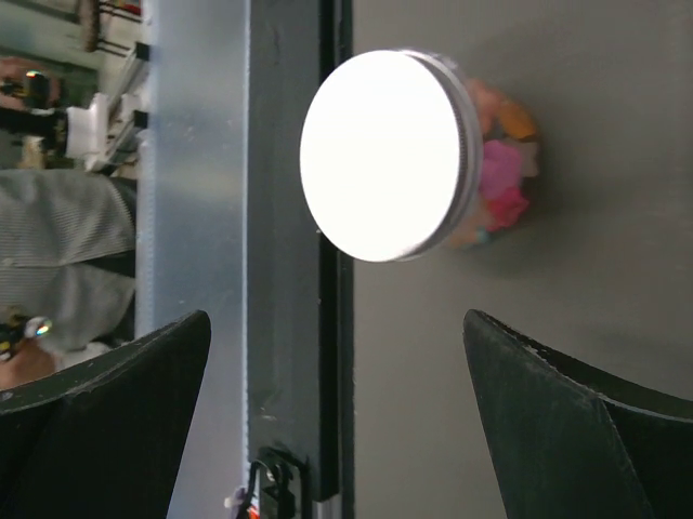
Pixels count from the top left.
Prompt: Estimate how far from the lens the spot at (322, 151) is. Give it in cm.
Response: roughly 19.1 cm

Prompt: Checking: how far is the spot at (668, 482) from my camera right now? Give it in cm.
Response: roughly 5.7 cm

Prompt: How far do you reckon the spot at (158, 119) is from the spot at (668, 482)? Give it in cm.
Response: roughly 76.3 cm

